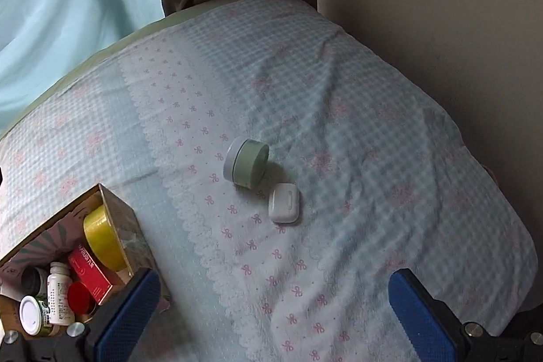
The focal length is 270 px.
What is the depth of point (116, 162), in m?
0.437
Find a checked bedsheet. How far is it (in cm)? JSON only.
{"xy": [360, 105], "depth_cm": 45.4}
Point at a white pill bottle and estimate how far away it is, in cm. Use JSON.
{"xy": [60, 294], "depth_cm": 31.1}
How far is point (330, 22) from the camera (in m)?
0.583
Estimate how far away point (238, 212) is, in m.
0.399
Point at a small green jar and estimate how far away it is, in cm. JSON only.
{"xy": [248, 162], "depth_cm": 36.0}
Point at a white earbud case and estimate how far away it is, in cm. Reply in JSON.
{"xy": [285, 203], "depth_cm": 38.6}
